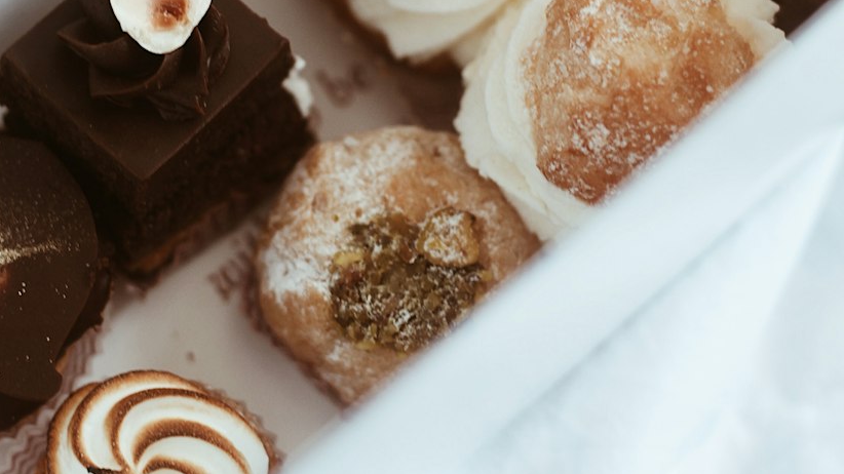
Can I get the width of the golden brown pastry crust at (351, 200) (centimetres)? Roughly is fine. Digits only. 5
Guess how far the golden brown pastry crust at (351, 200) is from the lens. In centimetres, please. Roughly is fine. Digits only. 41
